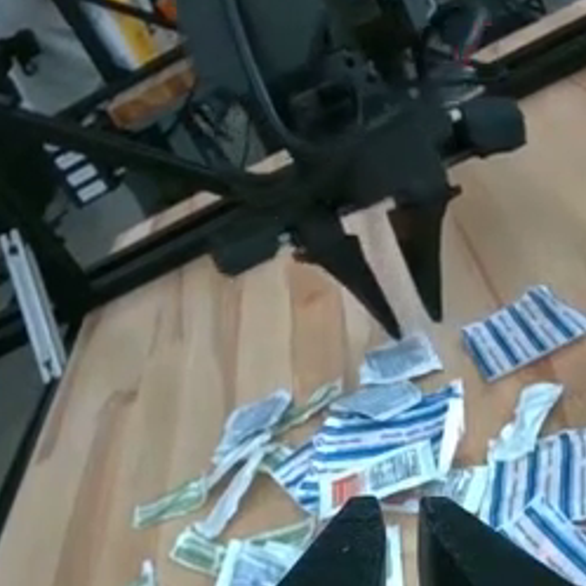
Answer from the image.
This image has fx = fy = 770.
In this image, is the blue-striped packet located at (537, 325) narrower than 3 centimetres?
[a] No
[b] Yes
a
